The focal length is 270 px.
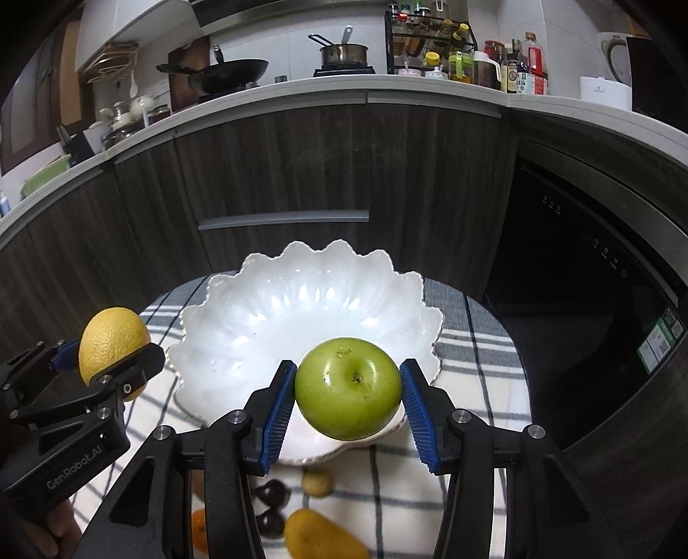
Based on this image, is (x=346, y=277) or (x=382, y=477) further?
(x=346, y=277)

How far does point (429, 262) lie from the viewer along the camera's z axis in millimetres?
823

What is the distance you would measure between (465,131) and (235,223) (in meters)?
0.74

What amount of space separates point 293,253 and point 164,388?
0.840 feet

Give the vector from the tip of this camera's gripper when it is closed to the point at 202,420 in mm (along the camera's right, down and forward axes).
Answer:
(-124, 68, 52)

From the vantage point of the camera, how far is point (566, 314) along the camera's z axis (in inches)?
15.31

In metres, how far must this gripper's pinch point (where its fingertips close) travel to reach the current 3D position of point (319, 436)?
0.13

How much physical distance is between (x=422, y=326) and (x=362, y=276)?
0.371 feet

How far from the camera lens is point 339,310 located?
13.64 inches

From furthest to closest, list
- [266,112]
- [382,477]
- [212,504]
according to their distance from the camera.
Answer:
[266,112] > [382,477] > [212,504]

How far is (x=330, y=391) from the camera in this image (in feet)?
0.32

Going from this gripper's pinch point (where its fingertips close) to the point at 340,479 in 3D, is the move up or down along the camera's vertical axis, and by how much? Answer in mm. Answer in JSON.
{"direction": "down", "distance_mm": 126}

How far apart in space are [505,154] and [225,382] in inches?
31.61

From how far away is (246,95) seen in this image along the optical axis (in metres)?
0.50

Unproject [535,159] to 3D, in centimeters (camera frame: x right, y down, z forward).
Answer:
(43.2, -31.4, 43.5)

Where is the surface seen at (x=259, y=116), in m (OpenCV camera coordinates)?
(-0.237, -0.482, 0.565)

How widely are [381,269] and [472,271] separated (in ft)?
2.06

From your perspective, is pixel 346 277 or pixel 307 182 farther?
pixel 307 182

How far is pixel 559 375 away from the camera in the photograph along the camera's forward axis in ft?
1.31

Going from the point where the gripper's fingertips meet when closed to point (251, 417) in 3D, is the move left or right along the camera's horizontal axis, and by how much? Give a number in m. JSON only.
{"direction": "left", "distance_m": 0.032}

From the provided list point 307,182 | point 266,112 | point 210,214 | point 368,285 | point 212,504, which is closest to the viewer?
point 212,504

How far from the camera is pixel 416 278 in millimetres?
290

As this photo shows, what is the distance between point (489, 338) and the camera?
11.96 inches

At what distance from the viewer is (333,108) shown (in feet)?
1.80

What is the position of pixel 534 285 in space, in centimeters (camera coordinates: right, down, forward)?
(44.3, -2.5, 51.6)

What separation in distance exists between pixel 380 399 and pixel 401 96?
683mm

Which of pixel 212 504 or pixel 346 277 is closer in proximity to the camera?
pixel 212 504
